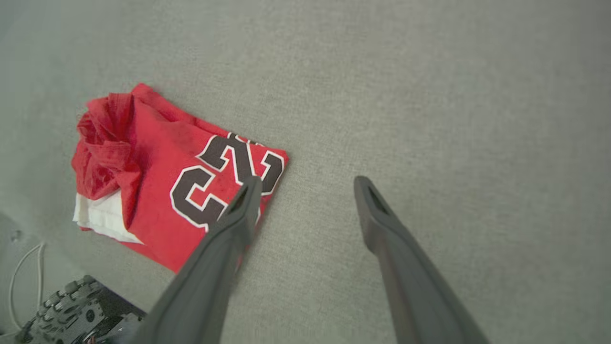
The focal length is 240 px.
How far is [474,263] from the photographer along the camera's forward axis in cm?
18.5

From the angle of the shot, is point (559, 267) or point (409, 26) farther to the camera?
point (409, 26)

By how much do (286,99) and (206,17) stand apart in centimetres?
17.9

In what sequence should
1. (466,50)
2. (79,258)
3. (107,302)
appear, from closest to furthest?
(466,50) < (79,258) < (107,302)

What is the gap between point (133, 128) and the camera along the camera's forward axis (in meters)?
0.235

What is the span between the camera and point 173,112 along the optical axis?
254mm

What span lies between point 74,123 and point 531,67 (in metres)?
0.541

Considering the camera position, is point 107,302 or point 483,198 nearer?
point 483,198

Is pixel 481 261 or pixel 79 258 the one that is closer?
pixel 481 261

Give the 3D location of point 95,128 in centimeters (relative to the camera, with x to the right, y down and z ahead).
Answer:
(-20.7, -4.0, 22.4)

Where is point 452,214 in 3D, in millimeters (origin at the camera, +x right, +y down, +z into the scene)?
(126, 39, 195)

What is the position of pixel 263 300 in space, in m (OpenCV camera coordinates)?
(-0.037, 0.123, 0.215)

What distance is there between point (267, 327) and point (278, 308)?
0.021m

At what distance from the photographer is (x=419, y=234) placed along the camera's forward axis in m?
0.197

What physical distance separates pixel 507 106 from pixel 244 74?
0.266m

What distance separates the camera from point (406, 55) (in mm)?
236

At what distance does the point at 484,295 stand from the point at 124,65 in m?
0.474

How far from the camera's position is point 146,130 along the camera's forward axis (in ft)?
0.738

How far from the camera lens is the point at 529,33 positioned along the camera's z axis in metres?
0.225

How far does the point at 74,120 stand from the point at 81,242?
0.538 ft

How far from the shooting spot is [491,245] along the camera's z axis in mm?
186

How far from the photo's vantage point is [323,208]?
0.705 ft

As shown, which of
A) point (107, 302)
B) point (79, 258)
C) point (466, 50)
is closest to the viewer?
point (466, 50)
